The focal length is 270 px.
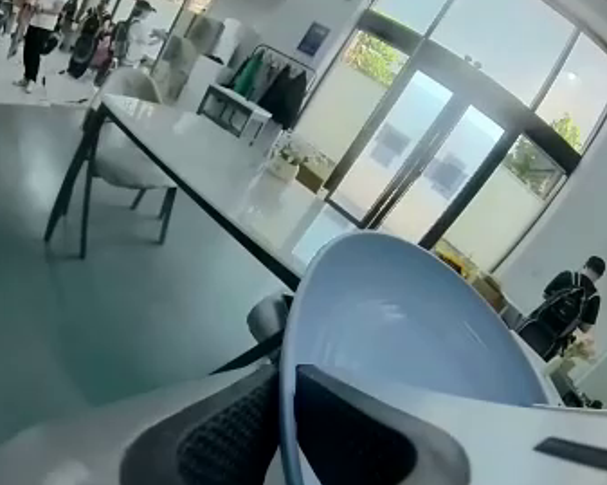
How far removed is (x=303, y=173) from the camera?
10.820ft

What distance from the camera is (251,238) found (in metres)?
0.57

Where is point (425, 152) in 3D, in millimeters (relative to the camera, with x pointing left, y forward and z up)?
(-1567, 3233, 1132)

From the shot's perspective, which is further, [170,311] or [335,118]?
[335,118]

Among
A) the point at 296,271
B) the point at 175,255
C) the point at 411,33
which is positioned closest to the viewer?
the point at 296,271

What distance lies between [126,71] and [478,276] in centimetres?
355.8

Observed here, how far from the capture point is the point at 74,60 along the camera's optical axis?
2904mm

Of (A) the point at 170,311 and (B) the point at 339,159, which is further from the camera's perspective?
(B) the point at 339,159

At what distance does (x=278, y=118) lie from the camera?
3.13m

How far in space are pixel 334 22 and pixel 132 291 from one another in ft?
12.13

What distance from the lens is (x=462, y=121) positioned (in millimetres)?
3004

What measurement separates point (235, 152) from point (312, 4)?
3.37 m

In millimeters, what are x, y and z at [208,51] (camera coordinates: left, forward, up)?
(1254, 3069, 2592)

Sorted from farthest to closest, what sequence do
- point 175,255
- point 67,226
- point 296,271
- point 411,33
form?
1. point 411,33
2. point 175,255
3. point 67,226
4. point 296,271

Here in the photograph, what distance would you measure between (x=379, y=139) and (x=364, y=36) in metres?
1.44

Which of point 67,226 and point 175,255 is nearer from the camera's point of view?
point 67,226

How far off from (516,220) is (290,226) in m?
3.62

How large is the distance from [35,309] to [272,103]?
3180 mm

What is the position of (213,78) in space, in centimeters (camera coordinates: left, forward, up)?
(114.9, 309.2, 214.6)

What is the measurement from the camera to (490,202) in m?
3.11

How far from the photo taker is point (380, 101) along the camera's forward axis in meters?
3.24

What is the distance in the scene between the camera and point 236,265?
160.7cm

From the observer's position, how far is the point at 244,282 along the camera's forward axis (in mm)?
1521
